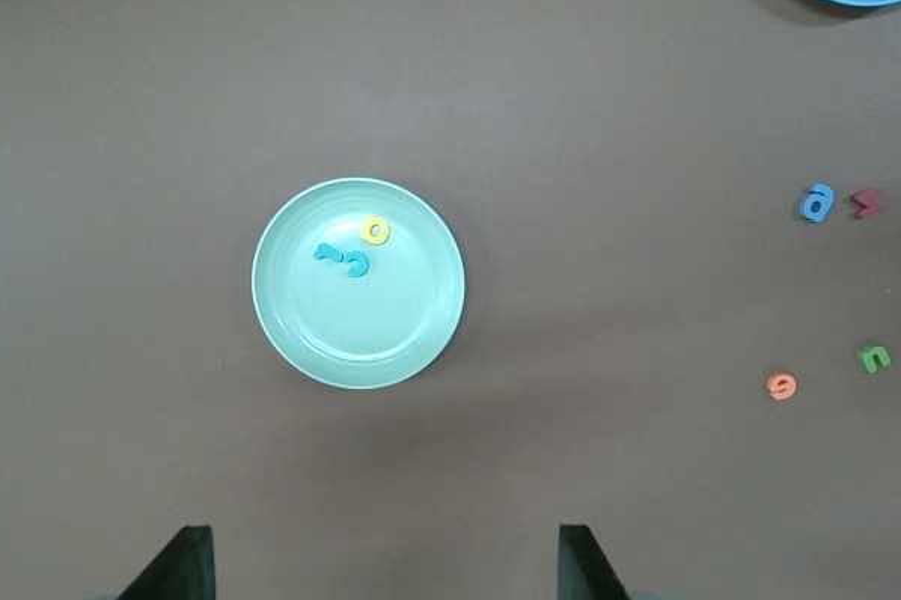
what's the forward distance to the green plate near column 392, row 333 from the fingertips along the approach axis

Along the tool axis, the green plate near column 392, row 333 sits beyond the tool tip by 16.0 in.

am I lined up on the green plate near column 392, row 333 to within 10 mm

no

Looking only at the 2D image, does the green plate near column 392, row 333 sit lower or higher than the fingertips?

The green plate near column 392, row 333 is higher in the 2D image.

